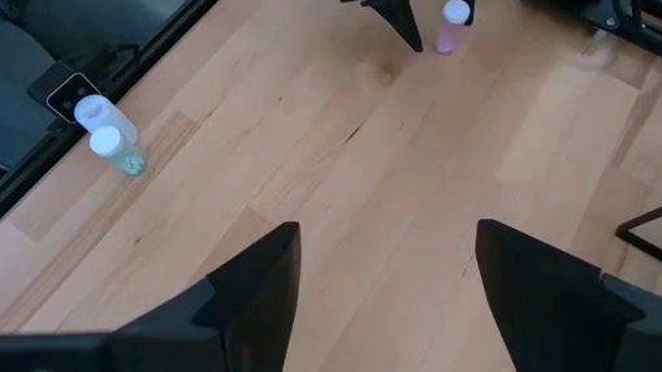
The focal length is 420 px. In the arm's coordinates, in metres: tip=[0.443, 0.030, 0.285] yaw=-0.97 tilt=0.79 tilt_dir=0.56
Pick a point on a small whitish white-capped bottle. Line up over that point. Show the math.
Small whitish white-capped bottle: pixel (112, 146)
Going straight down, the gripper lands at: (353, 327)
Error right in the picture ~ -0.215 m
Error up in the picture ~ 0.144 m
Picture right, in the arm's axes = (cos(yaw), sin(yaw)) = (cos(-0.97), sin(-0.97)) = (0.565, -0.825)
Picture up, in the arm's axes = (-sin(yaw), cos(yaw)) = (0.825, 0.565)
Move = error right * picture right + error up * picture up = -0.215 * (0.565, -0.825) + 0.144 * (0.825, 0.565) = (-0.003, 0.259) m
New position = tip + move = (0.443, 0.030) + (-0.003, 0.259) = (0.440, 0.289) m
Length of the move = sqrt((-0.003)**2 + 0.259**2) = 0.259 m
Already lined up (within 0.02 m)? 0.259 >= 0.02, so no
